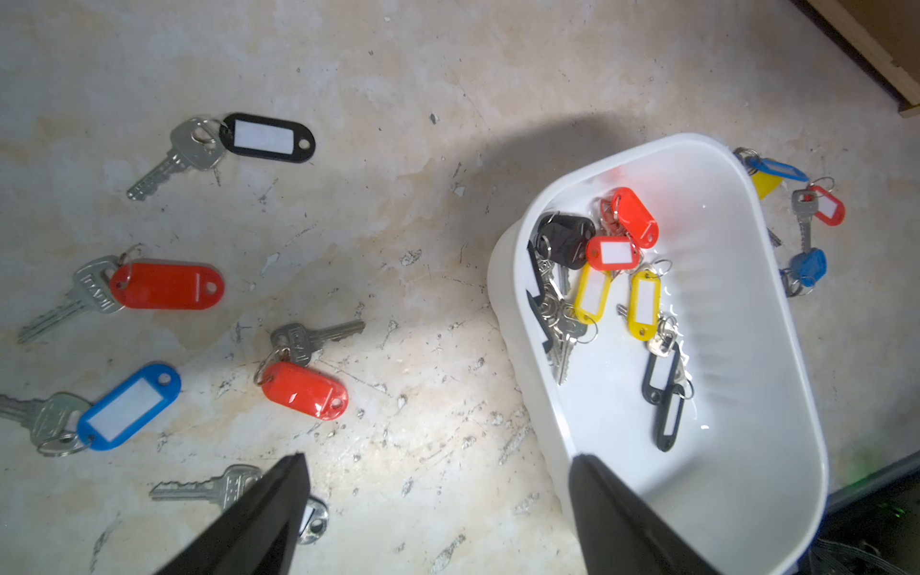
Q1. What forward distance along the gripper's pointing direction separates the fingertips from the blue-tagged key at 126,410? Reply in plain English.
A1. Still 2.2 in.

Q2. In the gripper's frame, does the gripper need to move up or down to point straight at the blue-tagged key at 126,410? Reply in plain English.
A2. In the tool frame, the vertical direction toward the blue-tagged key at 126,410 is down.

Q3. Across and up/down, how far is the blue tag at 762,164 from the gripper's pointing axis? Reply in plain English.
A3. In gripper coordinates, pointing the fingers straight at the blue tag at 762,164 calls for a shift of 10.5 in to the right and 2.1 in up.

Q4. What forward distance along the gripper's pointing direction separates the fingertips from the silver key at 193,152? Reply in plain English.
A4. Still 4.9 in.

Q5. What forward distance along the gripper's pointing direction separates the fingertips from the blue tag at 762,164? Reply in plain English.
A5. Still 8.9 in.

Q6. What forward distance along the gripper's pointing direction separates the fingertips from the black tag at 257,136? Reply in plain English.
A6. Still 5.3 in.

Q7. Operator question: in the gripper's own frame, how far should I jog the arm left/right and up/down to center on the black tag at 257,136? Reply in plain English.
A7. The sideways and vertical offset from the gripper's axis to the black tag at 257,136 is 4.3 in to the left and 3.0 in up.

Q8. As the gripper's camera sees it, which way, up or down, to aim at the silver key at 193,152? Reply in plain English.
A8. It has to go up to point at the silver key at 193,152.

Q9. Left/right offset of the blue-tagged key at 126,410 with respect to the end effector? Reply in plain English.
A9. It comes to 6.5 in to the left.

